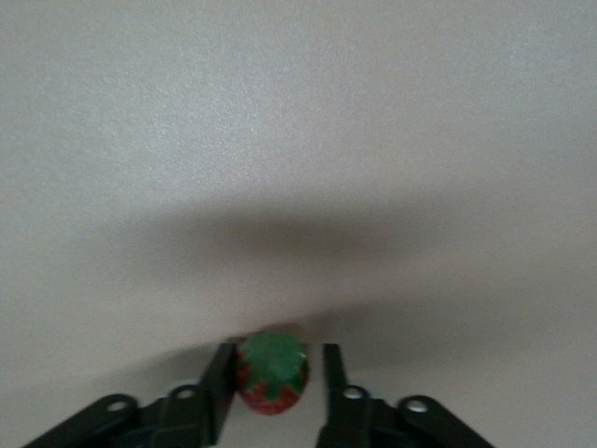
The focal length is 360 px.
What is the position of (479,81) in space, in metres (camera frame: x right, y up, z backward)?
(0.076, 0.062, -0.152)

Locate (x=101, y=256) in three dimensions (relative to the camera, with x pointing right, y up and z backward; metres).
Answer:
(-0.082, -0.011, -0.147)

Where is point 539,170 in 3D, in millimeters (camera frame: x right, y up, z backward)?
(106, 26, -159)

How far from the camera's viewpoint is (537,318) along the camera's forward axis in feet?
0.556

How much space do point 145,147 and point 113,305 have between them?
0.220 ft

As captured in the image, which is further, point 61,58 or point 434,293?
point 434,293

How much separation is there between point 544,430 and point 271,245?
0.164 meters

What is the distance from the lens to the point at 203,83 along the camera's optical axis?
0.465ft

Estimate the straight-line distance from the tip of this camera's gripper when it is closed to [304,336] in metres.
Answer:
0.019

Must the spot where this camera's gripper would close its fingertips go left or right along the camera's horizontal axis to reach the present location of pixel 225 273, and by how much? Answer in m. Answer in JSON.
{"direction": "left", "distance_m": 0.022}

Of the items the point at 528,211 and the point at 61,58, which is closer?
the point at 61,58

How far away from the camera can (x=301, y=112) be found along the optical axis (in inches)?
5.78

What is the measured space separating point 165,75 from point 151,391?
132 millimetres

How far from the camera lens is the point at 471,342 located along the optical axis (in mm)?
168

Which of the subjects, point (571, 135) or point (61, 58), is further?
point (571, 135)

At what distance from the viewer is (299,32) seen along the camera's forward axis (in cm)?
14.3

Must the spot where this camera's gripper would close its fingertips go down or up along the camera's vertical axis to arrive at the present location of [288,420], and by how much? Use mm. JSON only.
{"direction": "down", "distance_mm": 26}

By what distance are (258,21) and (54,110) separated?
0.282ft

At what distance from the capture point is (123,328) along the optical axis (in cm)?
15.1

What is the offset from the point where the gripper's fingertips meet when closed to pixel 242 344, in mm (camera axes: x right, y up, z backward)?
(-14, 14, 16)

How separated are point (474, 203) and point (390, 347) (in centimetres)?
7.5

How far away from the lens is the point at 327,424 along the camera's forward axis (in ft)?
0.311

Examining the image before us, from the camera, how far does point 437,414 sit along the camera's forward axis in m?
0.104

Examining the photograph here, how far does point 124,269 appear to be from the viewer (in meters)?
0.148
